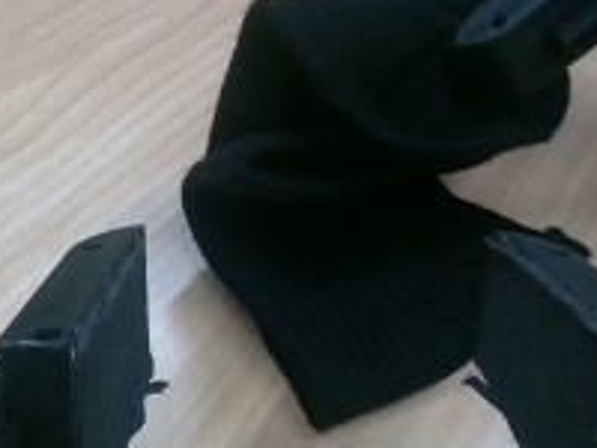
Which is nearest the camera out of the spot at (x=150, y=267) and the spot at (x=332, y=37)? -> spot at (x=332, y=37)
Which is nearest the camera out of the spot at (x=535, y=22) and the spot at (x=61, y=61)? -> spot at (x=535, y=22)
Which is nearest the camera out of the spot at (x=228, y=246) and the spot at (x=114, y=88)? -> spot at (x=228, y=246)
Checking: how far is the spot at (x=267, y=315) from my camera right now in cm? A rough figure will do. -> 15
